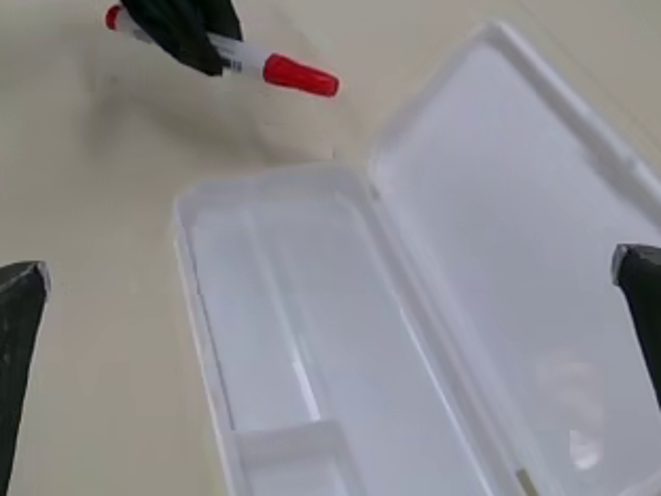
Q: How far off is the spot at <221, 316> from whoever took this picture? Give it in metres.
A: ~0.334 metres
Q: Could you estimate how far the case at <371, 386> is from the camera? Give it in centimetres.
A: ~31.5 centimetres
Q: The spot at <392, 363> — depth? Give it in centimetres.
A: ~32.3 centimetres
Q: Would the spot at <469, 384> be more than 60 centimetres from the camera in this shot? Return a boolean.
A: false
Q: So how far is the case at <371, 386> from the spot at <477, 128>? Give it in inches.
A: ~4.6 inches
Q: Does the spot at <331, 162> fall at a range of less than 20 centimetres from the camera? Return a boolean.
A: false
